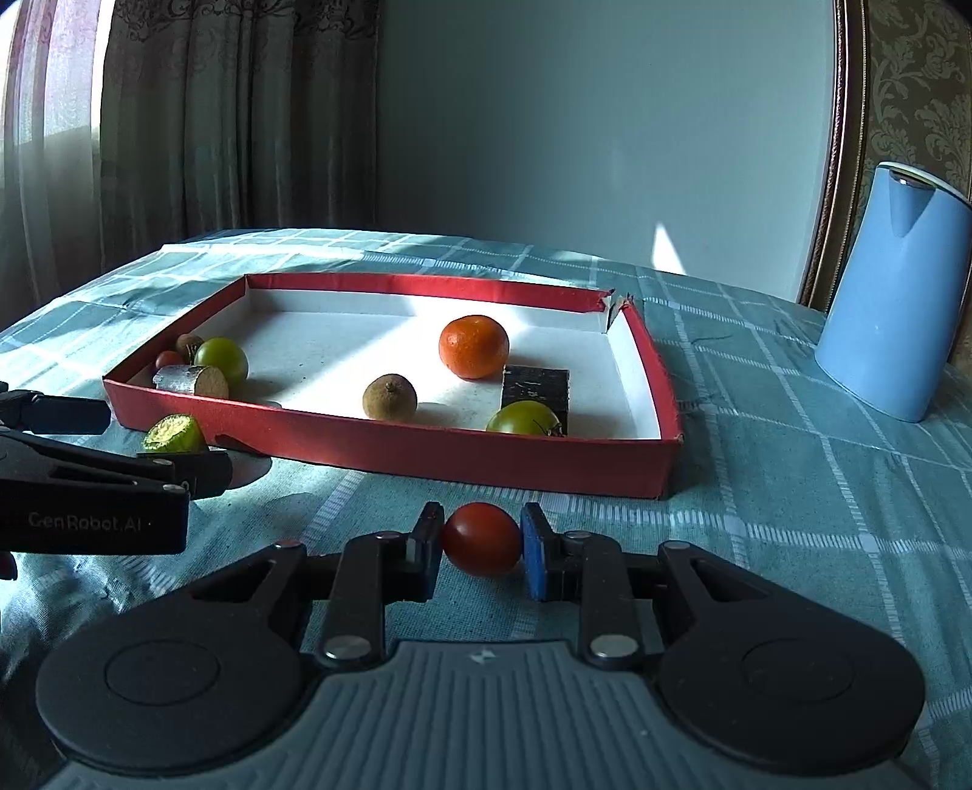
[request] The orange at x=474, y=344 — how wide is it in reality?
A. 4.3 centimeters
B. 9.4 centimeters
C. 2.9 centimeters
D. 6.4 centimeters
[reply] A. 4.3 centimeters
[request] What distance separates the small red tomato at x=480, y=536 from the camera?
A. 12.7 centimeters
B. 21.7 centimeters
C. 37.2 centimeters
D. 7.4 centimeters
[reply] A. 12.7 centimeters
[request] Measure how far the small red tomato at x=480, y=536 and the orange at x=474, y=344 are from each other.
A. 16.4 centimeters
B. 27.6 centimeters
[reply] A. 16.4 centimeters
